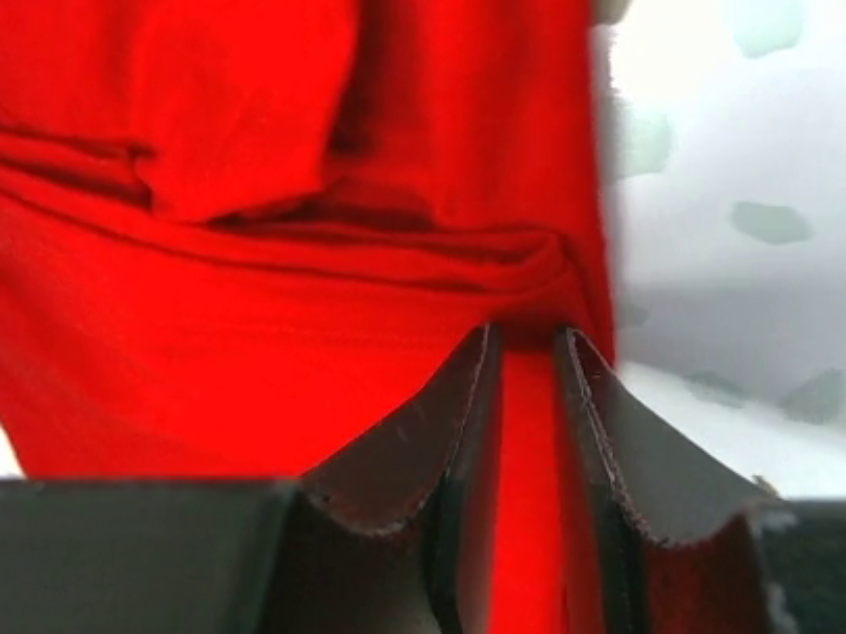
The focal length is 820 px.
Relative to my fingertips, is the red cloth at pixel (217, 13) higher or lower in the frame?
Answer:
Higher.
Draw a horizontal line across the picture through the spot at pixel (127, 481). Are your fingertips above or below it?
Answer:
Above.
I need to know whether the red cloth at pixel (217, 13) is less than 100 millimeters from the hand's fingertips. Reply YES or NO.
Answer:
YES.
